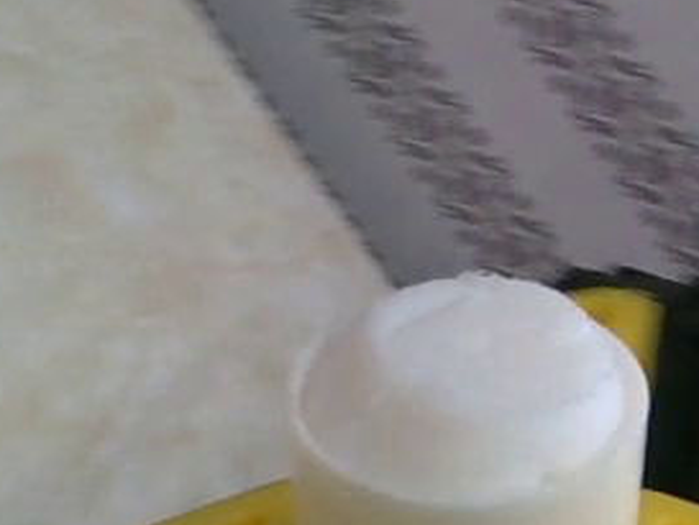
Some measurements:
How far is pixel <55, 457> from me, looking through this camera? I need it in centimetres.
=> About 48.8 centimeters.
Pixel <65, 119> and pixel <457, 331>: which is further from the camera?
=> My answer is pixel <65, 119>.
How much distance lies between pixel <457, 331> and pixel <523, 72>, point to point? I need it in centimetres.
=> Roughly 68.6 centimeters in a straight line.
